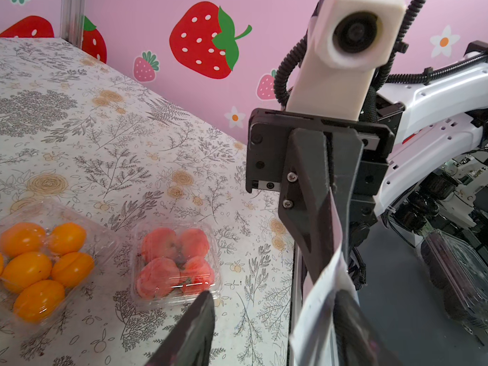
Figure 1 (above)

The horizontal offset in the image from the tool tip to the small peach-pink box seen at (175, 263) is 12 centimetres left.
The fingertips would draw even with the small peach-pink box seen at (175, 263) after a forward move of 13 centimetres.
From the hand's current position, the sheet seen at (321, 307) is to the right.
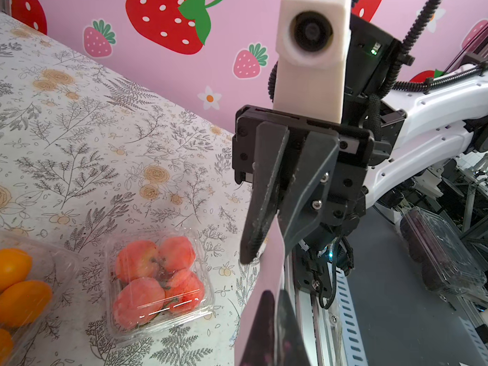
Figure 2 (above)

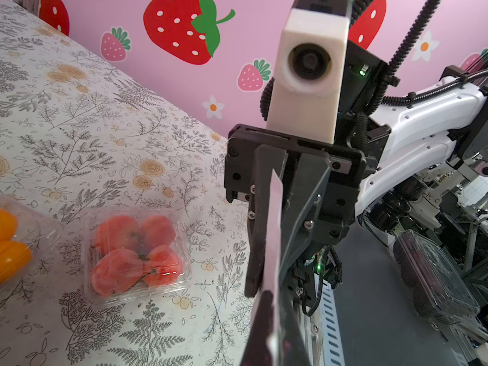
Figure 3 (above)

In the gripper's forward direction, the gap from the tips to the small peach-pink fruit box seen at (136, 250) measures 12 centimetres.
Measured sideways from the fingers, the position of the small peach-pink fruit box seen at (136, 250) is 15 centimetres left.
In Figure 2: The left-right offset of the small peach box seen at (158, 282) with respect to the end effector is 12 centimetres left.
